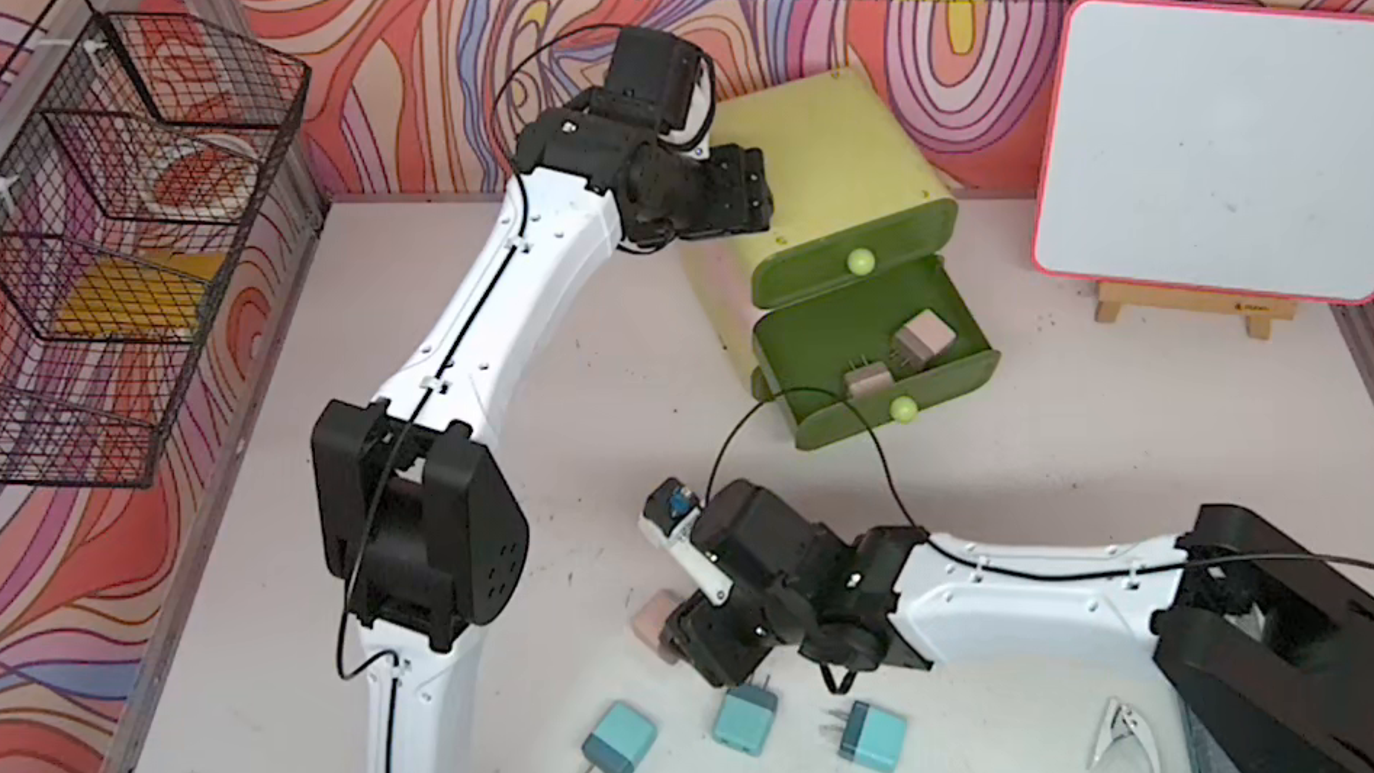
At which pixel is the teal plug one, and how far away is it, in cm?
(620, 738), 83.1 cm
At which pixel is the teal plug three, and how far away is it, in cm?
(874, 736), 84.1 cm
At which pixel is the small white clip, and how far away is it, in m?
(1120, 720), 0.839 m
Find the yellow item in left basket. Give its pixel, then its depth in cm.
(118, 295), 72.8 cm
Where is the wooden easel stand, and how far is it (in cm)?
(1113, 299), 108.5 cm
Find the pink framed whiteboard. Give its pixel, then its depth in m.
(1190, 142), 1.027 m
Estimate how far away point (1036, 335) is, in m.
1.10
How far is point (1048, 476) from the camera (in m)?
0.99
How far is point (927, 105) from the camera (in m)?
1.18
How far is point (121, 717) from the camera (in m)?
0.91
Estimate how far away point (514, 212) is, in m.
0.62
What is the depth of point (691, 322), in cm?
111.6
